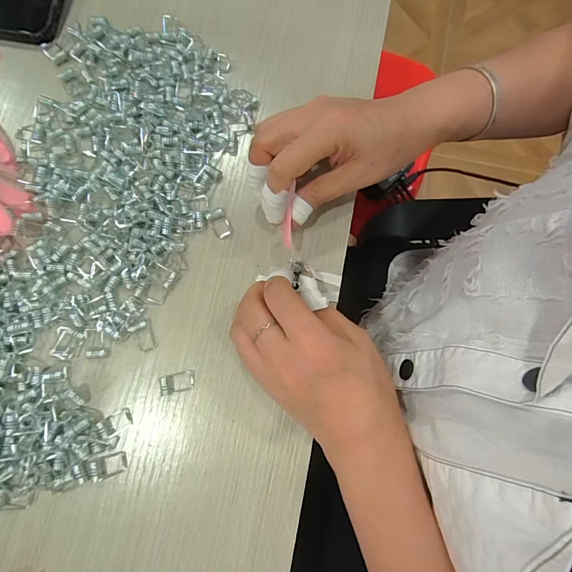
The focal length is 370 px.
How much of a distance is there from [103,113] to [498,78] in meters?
0.311

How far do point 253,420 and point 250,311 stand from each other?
0.090 meters

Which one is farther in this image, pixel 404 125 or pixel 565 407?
pixel 404 125

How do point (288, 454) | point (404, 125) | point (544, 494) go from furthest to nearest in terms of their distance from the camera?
point (288, 454)
point (404, 125)
point (544, 494)

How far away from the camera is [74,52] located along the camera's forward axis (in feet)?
0.989

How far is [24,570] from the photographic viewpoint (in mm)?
244

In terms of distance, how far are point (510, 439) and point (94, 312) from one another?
265mm

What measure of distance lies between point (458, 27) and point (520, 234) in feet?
4.728

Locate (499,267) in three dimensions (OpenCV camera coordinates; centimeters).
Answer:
(12.0, -1.1, 21.0)

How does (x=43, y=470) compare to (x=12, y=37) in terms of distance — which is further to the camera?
(x=12, y=37)

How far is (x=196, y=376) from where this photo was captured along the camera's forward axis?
266 millimetres

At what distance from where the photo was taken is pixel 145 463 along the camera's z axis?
0.256m

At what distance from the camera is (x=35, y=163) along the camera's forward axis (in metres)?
0.286

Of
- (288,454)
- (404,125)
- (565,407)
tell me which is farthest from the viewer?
(288,454)

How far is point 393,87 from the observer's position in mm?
696

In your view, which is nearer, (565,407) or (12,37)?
(565,407)

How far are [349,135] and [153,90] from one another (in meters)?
0.182

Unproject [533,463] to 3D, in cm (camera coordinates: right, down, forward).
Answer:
(10.4, 7.4, 16.0)

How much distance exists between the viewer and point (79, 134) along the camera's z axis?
292mm

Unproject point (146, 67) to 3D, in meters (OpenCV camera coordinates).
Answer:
(-0.117, -0.184, 0.300)

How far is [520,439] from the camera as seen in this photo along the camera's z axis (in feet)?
0.556

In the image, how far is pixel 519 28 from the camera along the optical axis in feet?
4.258

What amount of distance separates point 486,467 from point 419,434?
0.051m
